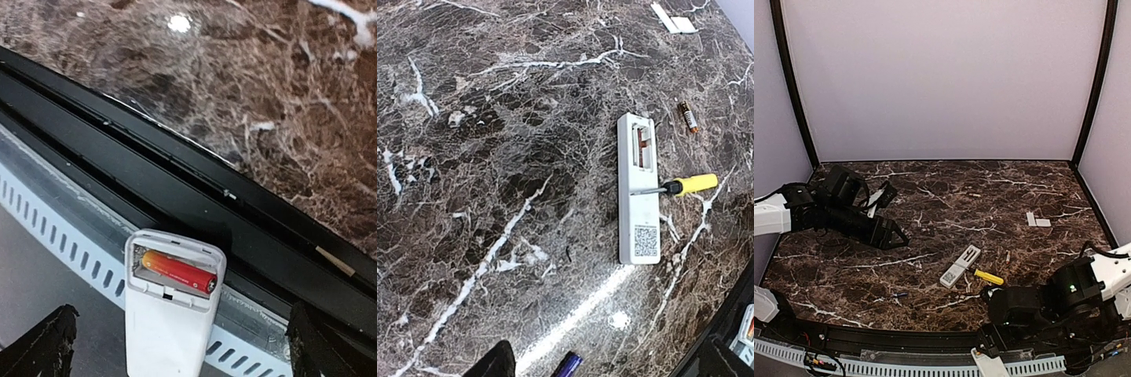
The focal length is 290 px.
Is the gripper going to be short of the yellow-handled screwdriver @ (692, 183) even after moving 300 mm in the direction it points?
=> No
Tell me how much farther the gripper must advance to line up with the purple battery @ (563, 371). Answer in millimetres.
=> 75 mm ahead.
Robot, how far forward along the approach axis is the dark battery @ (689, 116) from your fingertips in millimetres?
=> About 298 mm.
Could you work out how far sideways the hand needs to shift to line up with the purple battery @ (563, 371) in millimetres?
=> Approximately 36 mm to the left.
